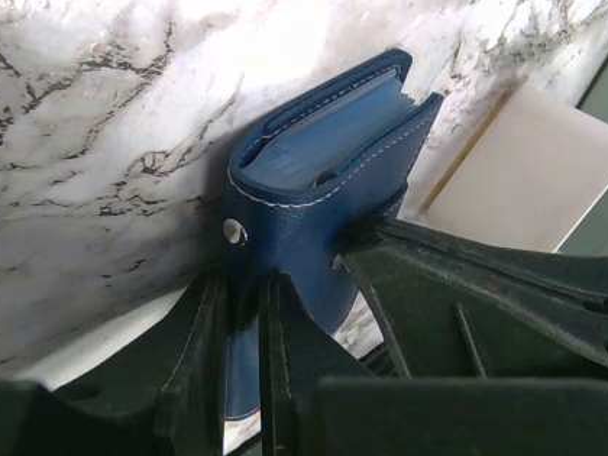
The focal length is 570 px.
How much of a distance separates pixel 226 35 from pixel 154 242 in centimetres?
5.0

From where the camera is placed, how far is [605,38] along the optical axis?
404 mm

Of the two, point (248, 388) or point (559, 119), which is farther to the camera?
point (559, 119)

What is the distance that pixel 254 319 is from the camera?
0.488 feet

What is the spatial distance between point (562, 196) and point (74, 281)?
0.221 m

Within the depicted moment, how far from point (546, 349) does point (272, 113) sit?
0.109 meters

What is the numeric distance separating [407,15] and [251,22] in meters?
0.062

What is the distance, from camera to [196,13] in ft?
0.303

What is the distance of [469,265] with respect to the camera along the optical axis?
0.167 metres

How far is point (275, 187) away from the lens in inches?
4.60

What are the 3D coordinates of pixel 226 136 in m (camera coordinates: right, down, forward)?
(-0.017, -0.020, 0.122)

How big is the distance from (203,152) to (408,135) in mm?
61

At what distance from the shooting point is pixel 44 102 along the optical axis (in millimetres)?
80

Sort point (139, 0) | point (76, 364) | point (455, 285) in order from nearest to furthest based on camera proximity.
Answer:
point (139, 0), point (76, 364), point (455, 285)

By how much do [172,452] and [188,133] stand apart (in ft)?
0.213

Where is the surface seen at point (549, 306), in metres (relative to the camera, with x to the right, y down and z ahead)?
(0.070, 0.022, 0.167)

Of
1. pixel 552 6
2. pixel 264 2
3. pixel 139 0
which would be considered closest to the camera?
pixel 139 0

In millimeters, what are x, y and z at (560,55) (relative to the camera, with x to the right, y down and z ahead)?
(146, -98, 326)

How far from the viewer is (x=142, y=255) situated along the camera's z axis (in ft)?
0.415

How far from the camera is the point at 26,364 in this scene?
0.118m

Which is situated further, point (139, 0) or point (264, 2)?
point (264, 2)

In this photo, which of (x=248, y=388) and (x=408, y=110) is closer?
(x=408, y=110)

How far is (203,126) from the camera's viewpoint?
0.373ft
